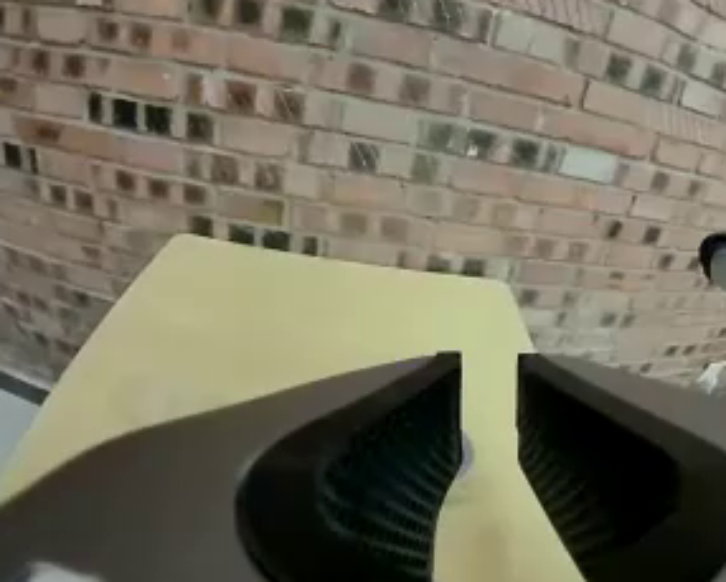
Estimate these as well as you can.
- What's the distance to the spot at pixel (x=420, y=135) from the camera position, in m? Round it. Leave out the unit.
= 0.55
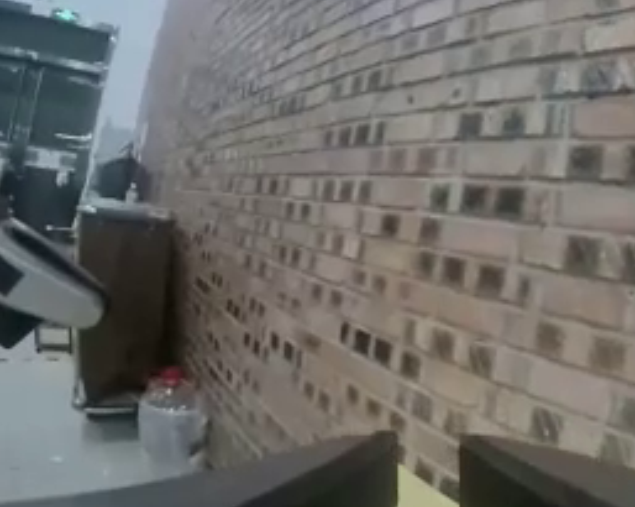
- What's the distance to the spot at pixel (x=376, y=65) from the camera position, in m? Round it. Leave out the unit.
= 0.76
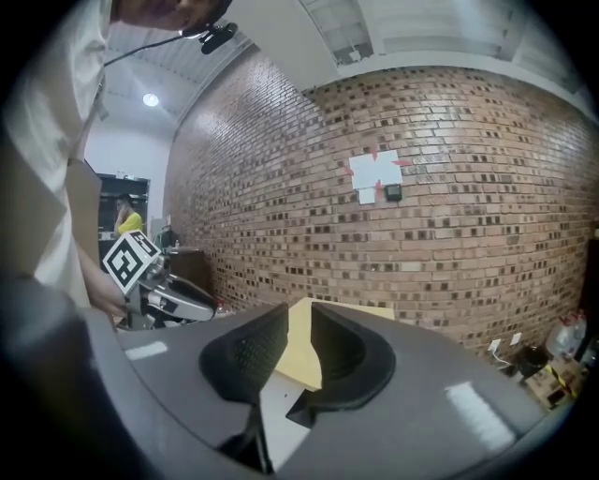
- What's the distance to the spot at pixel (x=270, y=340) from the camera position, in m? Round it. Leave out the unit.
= 0.08
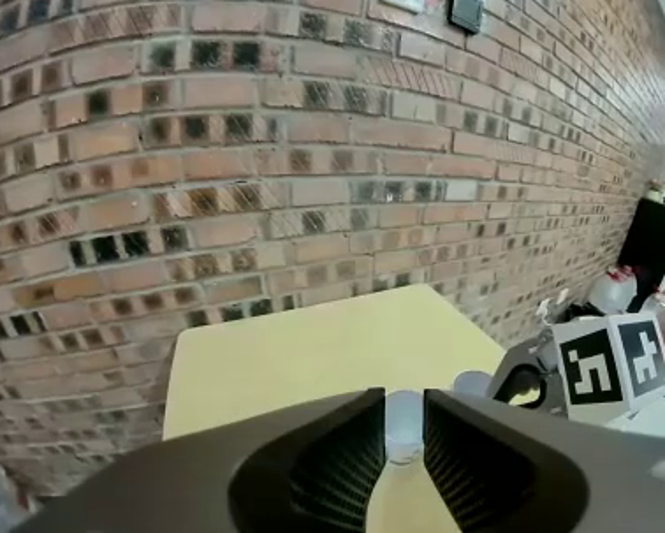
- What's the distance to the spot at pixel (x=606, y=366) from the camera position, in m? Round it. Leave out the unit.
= 0.11
